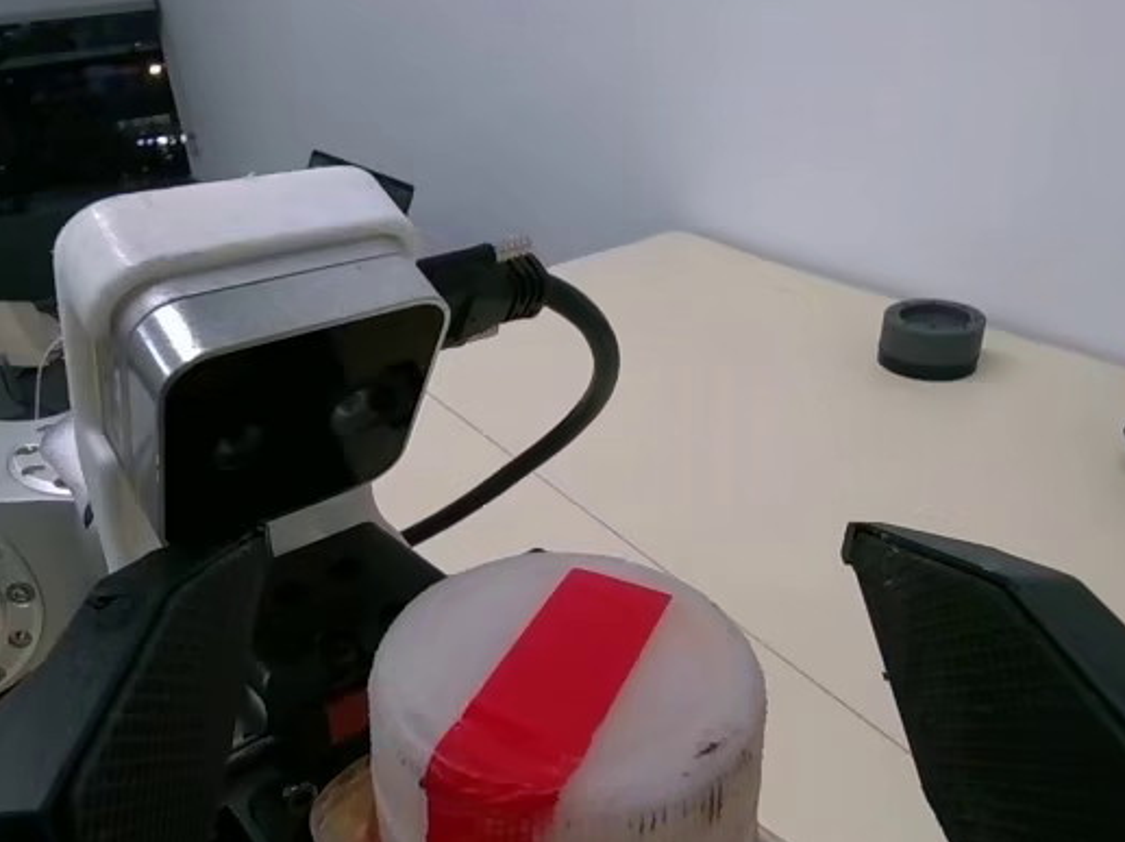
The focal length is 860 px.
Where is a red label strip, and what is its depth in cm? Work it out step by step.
Position in the image: (499, 769)
Edge pixels: (471, 701), (585, 750)
Size in the image = √((585 − 471)² + (750 − 701)²) = 124 px
Actual size ≈ 1.2 cm
Distance from the camera = focal length × actual size ÷ size in the image = 860 × 1.2 ÷ 124 = 8.3 cm
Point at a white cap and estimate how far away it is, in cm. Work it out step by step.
Position in the image: (566, 703)
Edge pixels: (373, 759), (760, 759)
Size in the image = 760 − 373 = 387 px
Actual size ≈ 3.9 cm
Distance from the camera = focal length × actual size ÷ size in the image = 860 × 3.9 ÷ 387 = 8.7 cm
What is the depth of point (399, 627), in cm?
10.0
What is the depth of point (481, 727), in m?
0.080
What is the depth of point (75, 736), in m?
0.061
